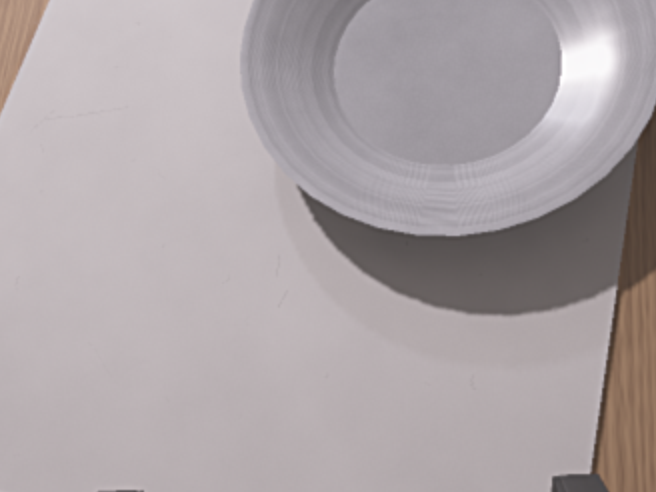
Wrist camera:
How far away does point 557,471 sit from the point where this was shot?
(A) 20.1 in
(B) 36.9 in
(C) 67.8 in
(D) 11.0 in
(D) 11.0 in
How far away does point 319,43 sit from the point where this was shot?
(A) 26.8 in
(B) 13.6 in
(B) 13.6 in
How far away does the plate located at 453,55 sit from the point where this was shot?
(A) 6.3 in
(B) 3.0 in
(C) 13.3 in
(C) 13.3 in
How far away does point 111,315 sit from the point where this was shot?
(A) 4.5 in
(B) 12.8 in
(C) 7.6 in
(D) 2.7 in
(B) 12.8 in
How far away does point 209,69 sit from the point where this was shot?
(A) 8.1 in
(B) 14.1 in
(B) 14.1 in
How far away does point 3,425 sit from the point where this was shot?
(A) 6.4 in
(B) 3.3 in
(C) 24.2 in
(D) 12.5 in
(D) 12.5 in
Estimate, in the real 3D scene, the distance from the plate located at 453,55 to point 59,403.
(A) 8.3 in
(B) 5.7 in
(A) 8.3 in
